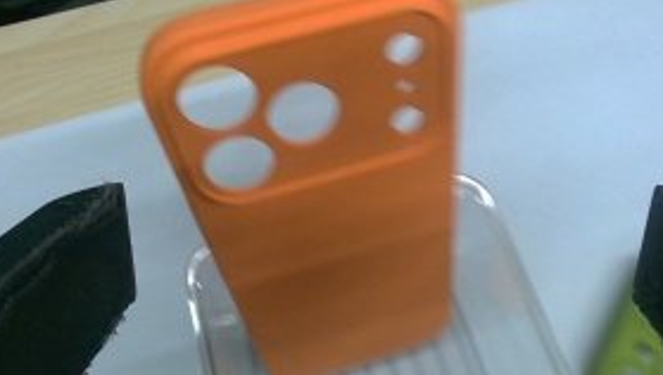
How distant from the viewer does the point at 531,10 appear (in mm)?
291

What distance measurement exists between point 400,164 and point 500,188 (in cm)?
12.4

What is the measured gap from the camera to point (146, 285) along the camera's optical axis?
0.778 feet

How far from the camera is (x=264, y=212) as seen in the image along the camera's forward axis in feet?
0.46

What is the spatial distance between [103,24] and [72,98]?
56mm

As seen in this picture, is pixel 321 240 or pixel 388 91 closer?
pixel 388 91

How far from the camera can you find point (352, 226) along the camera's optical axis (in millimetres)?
154

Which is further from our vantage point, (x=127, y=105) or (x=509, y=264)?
(x=127, y=105)

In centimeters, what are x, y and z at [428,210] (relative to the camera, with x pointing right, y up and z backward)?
(3.0, -0.7, -15.7)

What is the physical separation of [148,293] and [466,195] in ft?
0.51

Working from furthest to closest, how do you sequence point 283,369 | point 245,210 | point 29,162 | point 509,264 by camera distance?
1. point 29,162
2. point 509,264
3. point 283,369
4. point 245,210

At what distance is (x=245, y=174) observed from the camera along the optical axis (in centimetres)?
25.5

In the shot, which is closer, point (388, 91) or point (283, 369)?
point (388, 91)

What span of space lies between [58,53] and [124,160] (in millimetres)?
108

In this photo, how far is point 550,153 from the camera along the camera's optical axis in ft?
0.83

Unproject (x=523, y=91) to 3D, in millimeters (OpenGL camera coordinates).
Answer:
(102, 51, -269)

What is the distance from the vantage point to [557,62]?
275 millimetres

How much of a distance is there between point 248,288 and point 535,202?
0.15 metres

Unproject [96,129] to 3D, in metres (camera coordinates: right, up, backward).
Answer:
(-0.123, 0.031, -0.269)

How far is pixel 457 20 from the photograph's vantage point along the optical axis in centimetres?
11.7

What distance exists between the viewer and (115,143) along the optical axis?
26.5 centimetres

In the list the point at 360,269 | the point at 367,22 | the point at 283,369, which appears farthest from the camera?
the point at 283,369

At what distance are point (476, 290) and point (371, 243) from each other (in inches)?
3.51
